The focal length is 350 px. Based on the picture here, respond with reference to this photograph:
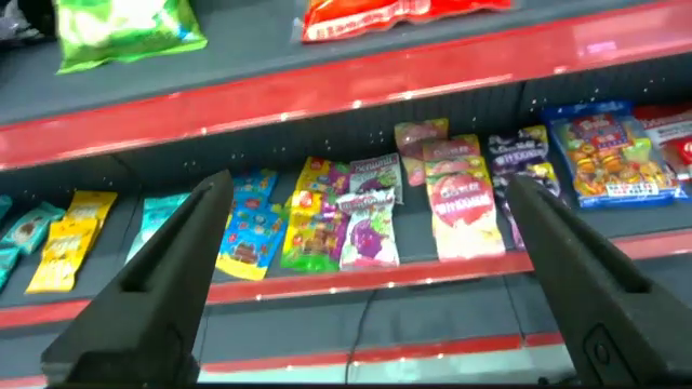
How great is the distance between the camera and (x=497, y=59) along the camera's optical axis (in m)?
0.283

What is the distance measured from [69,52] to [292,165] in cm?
47.6

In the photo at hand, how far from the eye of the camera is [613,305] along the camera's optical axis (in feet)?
0.258

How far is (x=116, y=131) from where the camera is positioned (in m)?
0.331

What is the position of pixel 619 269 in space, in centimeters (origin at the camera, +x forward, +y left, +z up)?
(8.8, -6.8, -1.7)

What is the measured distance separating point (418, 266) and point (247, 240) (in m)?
0.318

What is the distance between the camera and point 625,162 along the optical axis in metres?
0.618

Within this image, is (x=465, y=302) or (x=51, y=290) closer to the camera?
(x=51, y=290)

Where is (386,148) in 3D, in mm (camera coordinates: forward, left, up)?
(791, -91, 120)

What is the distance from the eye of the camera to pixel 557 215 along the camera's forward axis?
0.108 m

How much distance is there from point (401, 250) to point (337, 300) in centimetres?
42.5

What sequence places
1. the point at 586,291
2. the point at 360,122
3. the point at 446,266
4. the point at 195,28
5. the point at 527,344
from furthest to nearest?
the point at 527,344
the point at 360,122
the point at 446,266
the point at 195,28
the point at 586,291

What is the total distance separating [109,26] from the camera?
33.5 cm

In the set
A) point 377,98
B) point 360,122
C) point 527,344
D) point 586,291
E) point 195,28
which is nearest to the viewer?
point 586,291

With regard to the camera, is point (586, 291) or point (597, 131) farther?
point (597, 131)

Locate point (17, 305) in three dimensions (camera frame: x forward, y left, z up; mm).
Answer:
(708, 650, -203)

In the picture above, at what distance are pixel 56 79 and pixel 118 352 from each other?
42.2 centimetres

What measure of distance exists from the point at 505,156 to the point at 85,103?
2.169 feet

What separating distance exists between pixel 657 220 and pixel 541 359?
0.502 m

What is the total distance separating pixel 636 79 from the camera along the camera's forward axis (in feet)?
2.242

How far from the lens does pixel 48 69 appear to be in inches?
14.98

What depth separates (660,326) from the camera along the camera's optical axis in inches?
2.88

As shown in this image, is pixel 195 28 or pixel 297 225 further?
pixel 297 225
